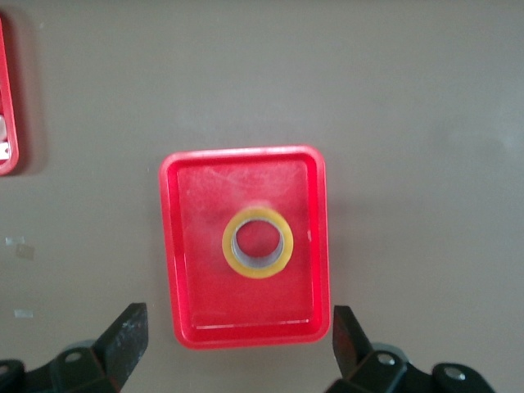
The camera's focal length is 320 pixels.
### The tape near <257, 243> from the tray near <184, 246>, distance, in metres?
0.126

